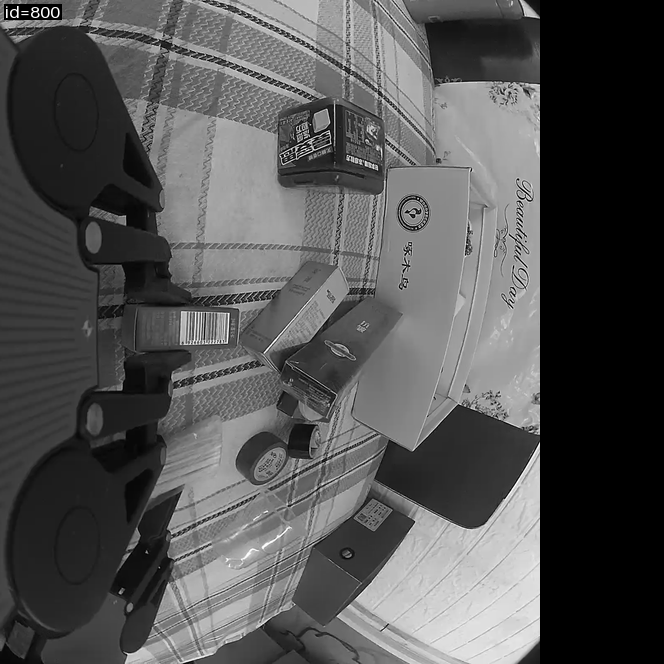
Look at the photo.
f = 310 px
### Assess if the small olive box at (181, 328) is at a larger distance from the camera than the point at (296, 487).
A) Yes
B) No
B) No

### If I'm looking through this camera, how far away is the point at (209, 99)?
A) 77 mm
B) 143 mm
B) 143 mm

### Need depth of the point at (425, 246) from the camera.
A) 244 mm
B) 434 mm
A) 244 mm

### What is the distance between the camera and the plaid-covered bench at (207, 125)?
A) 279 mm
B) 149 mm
B) 149 mm

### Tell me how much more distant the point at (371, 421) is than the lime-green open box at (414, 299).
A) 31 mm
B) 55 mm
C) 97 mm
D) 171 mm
B) 55 mm

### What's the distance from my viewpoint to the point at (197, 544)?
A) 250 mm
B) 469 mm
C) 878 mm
A) 250 mm

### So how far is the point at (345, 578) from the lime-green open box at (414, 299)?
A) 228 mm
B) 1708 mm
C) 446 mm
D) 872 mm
C) 446 mm

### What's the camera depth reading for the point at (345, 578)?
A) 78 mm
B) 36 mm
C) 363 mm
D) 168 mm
C) 363 mm

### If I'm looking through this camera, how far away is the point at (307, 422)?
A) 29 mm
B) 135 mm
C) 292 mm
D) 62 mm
C) 292 mm

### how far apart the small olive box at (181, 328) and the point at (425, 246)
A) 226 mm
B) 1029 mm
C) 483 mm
A) 226 mm

